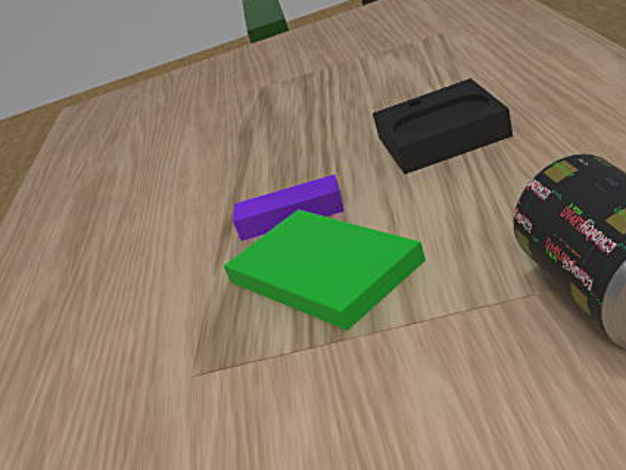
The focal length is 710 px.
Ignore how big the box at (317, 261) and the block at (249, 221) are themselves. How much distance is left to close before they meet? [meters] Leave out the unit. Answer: 0.007
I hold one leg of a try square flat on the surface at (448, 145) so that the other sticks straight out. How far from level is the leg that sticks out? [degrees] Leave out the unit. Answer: 0
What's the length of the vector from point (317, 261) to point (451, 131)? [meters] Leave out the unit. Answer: 0.189
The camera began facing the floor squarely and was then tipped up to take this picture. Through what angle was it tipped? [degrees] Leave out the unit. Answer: 61
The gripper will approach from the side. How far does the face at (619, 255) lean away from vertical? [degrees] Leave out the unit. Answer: 53
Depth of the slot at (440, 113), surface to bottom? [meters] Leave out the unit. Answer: 0.006
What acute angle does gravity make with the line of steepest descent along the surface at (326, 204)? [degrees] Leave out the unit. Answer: 1
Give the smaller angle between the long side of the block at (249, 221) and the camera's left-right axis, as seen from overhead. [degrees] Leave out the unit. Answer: 3
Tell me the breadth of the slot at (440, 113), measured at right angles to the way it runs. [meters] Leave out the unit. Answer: 0.047
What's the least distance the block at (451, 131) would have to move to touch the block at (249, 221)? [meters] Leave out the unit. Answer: 0.058
